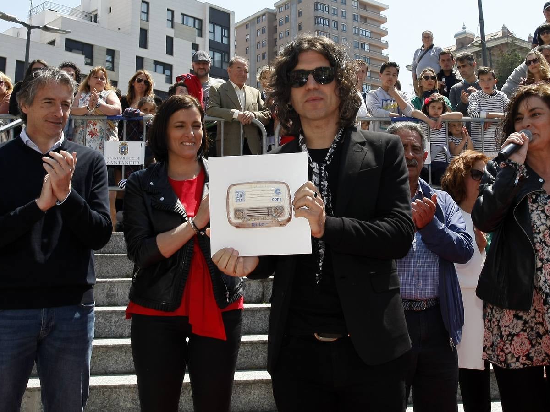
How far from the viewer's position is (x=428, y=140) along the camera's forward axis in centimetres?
711

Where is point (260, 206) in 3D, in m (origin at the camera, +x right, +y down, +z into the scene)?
(-0.05, 0.00, 1.79)

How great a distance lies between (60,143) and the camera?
280cm

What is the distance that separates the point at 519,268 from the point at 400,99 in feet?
17.9

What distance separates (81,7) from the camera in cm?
5124

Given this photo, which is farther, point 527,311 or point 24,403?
point 24,403

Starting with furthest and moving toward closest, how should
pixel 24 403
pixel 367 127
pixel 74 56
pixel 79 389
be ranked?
pixel 74 56 > pixel 367 127 > pixel 24 403 > pixel 79 389

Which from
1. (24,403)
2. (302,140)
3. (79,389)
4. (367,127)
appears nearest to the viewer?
(302,140)

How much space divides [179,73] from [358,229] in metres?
49.4

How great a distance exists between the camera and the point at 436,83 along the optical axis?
839cm

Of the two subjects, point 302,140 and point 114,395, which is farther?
point 114,395

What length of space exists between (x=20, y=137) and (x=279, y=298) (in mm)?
1768

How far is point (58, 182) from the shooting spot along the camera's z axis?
2.40 m

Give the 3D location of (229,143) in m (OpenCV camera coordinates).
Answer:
(-0.64, -0.88, 7.07)

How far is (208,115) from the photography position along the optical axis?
710 cm

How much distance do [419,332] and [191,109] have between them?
1850 millimetres

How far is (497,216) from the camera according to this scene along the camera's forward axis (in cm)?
253

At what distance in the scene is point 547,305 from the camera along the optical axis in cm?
244

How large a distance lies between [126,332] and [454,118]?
5349 mm

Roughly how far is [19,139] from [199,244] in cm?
113

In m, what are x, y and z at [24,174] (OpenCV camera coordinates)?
(-1.32, -0.17, 2.64)

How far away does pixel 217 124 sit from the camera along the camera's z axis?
7.22 m

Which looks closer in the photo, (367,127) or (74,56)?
(367,127)
